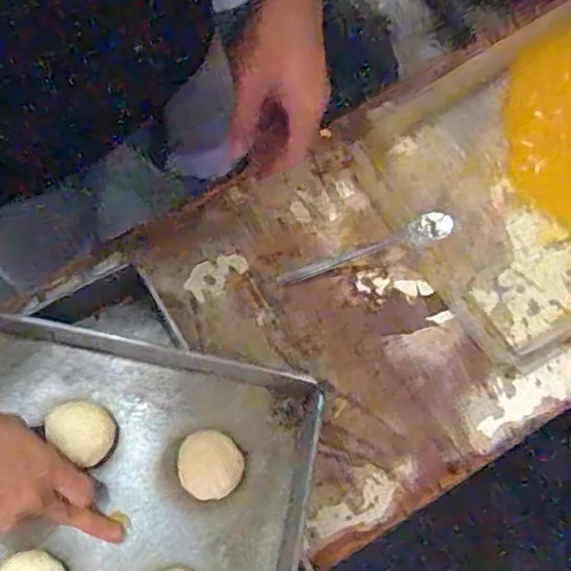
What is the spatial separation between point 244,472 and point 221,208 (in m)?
0.281

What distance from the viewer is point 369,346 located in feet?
2.033

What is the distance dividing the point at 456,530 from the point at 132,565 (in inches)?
12.30

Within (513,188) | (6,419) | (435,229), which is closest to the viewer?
(6,419)

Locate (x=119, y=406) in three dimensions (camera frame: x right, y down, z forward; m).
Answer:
(-0.150, 0.109, 0.517)

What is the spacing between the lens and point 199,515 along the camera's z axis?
1.643ft

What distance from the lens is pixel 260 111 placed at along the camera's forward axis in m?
0.498

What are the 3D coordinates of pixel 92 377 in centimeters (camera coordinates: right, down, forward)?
(-17.5, 8.4, 52.0)

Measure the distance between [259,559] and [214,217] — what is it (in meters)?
0.346

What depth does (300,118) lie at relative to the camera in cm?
49.8

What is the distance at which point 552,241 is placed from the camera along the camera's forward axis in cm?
66.9

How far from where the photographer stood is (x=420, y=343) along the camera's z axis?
62.5 centimetres

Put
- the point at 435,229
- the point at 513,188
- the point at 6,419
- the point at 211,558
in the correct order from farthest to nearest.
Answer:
the point at 513,188 > the point at 435,229 > the point at 211,558 > the point at 6,419

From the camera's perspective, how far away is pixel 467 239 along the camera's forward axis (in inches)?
26.07

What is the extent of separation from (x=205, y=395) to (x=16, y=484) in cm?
17.8

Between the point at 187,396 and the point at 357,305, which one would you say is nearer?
the point at 187,396

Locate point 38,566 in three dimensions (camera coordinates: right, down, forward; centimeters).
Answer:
(-20.3, 23.2, 45.8)

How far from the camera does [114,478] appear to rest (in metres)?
0.499

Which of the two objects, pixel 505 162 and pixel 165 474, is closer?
pixel 165 474

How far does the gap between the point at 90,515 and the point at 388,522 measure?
0.286 m

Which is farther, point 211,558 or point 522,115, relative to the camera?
point 522,115

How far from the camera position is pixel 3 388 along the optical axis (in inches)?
20.05

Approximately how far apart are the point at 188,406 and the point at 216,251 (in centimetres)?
18.0
